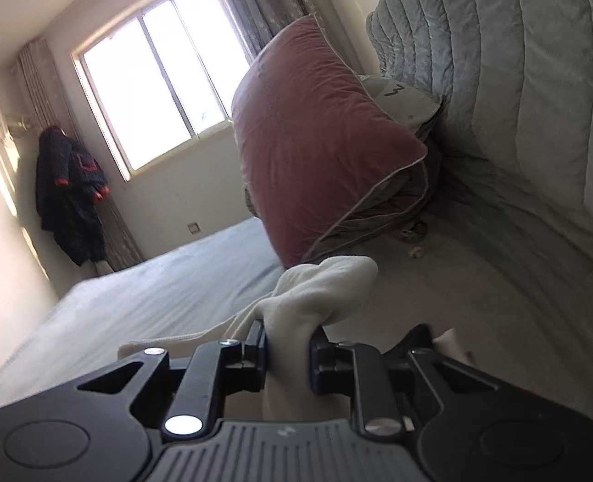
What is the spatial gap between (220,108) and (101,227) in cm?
135.6

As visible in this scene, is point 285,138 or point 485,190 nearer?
point 485,190

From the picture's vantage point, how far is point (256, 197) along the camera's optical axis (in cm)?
76.5

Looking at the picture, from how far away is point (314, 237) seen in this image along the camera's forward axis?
0.700m

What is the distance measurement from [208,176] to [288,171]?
2068 mm

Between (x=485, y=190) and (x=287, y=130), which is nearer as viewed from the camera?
(x=485, y=190)

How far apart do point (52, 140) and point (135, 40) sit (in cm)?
108.2

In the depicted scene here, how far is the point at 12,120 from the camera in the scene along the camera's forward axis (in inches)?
79.55

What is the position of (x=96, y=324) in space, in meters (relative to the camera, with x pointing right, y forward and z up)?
(-0.766, 1.122, -0.322)

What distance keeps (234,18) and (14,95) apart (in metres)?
2.135

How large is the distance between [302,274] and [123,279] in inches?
65.83

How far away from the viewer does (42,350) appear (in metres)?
1.097

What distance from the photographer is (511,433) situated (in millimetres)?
48

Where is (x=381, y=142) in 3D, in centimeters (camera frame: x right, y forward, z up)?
(14.2, 53.9, 16.3)

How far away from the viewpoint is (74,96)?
91.26 inches

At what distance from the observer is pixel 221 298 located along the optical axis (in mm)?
903

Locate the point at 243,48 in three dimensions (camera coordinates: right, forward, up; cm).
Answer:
(-37.9, 221.5, 141.9)

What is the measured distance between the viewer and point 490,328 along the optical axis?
15.44 inches

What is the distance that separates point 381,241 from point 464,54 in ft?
1.518

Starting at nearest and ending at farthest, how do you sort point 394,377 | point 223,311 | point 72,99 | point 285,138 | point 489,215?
point 394,377 → point 489,215 → point 285,138 → point 223,311 → point 72,99

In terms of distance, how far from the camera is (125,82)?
2392 mm

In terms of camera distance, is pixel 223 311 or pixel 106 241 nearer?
pixel 223 311

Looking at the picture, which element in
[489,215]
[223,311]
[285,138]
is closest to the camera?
[489,215]
